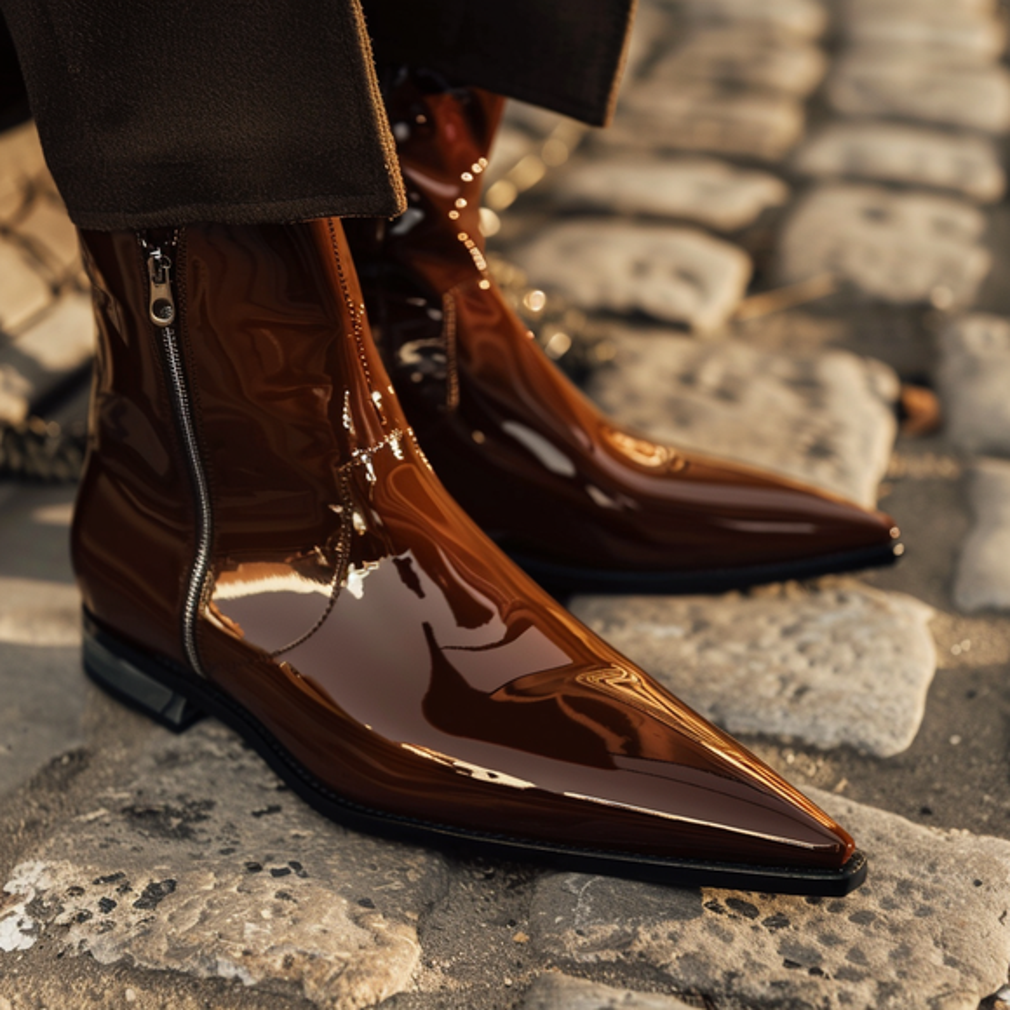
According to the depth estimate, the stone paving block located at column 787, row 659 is 27.8 inches from the camera.
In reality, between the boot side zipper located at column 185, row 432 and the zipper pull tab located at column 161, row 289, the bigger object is the boot side zipper.
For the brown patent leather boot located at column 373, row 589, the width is 4.2 inches.
